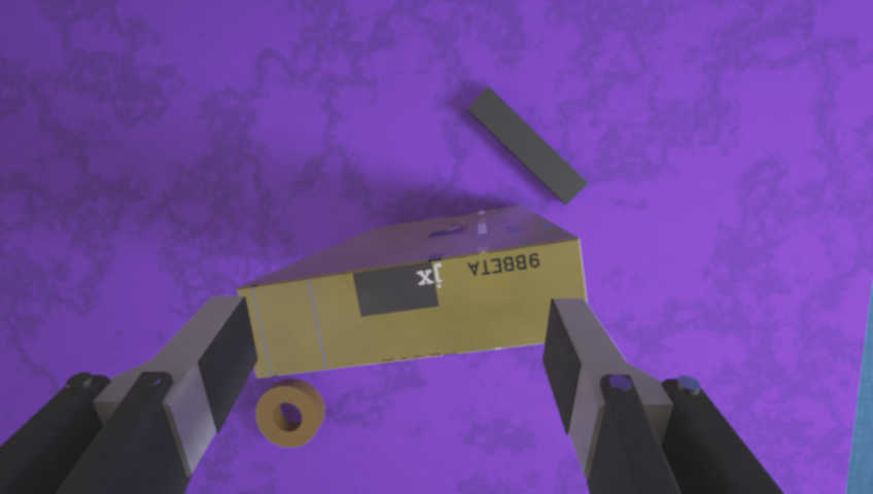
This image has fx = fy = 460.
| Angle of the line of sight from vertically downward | 10 deg |
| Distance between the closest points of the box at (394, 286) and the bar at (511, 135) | 1.1 in |
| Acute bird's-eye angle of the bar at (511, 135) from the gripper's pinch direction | 43 deg |
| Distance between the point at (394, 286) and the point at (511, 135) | 10.2 in |
